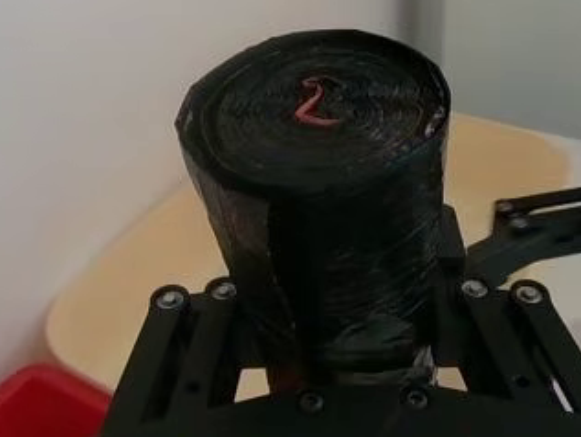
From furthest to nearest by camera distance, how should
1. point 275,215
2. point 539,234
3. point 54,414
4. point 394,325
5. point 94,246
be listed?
point 94,246, point 54,414, point 539,234, point 394,325, point 275,215

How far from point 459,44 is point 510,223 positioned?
69.7 centimetres

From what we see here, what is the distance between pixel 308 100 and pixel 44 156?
0.333 m

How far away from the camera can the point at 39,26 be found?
392mm

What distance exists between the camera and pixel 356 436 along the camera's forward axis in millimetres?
122

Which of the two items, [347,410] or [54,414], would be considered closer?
[347,410]

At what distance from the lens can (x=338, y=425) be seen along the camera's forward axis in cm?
12.3

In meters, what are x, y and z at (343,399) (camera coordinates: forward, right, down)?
(0.127, 0.009, 0.031)

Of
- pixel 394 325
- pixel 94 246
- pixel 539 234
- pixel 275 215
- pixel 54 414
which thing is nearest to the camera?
pixel 275 215

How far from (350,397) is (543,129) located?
2.817 feet

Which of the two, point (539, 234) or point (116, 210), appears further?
point (116, 210)

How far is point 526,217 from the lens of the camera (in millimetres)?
258

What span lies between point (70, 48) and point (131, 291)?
18.1 cm

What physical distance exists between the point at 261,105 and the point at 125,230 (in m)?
0.406

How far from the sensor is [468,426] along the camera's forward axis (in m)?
0.121

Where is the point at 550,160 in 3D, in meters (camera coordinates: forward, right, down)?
(0.645, 0.237, -0.053)

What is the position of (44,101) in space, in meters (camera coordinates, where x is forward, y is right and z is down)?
(0.411, -0.139, -0.066)

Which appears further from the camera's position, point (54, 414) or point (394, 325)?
point (54, 414)

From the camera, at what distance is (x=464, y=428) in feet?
0.396

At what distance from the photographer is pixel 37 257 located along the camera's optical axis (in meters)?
0.442

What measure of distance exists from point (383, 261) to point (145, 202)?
0.414m

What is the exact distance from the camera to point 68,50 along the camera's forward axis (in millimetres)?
417

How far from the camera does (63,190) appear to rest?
0.445 m
